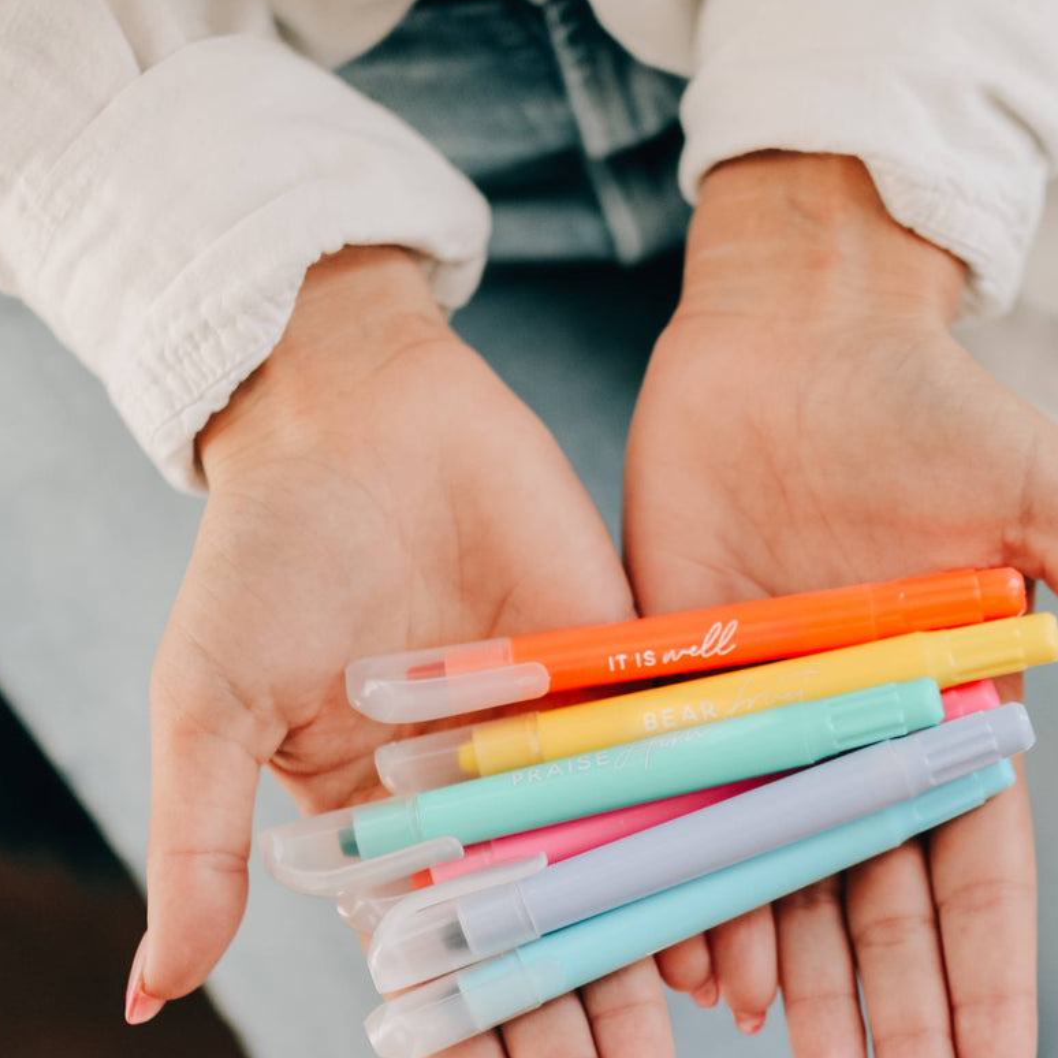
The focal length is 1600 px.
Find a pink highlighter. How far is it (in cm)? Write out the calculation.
Pixel: (595, 826)
Edges: (336, 909), (998, 697)
Span in the image = sqrt((998 - 336)**2 + (909 - 697)**2) = 695 px
Actual span ~ 13.5 cm
Distance = focal length * actual span / span in the image = 1600 * 13.5 / 695 = 31.1 cm
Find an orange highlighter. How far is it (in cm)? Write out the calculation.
Pixel: (671, 643)
Edges: (347, 692), (1024, 587)
Span in the image = sqrt((1024 - 347)**2 + (692 - 587)**2) = 685 px
Actual span ~ 13.6 cm
Distance = focal length * actual span / span in the image = 1600 * 13.6 / 685 = 31.8 cm
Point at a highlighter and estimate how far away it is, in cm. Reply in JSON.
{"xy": [718, 697], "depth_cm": 31.4}
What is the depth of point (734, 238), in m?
0.361
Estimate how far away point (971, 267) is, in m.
0.351
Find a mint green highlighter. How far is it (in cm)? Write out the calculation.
Pixel: (596, 779)
Edges: (265, 863), (938, 701)
Span in the image = sqrt((938 - 265)**2 + (863 - 701)**2) = 692 px
Actual span ~ 13.2 cm
Distance = focal length * actual span / span in the image = 1600 * 13.2 / 692 = 30.5 cm
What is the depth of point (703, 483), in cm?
34.5
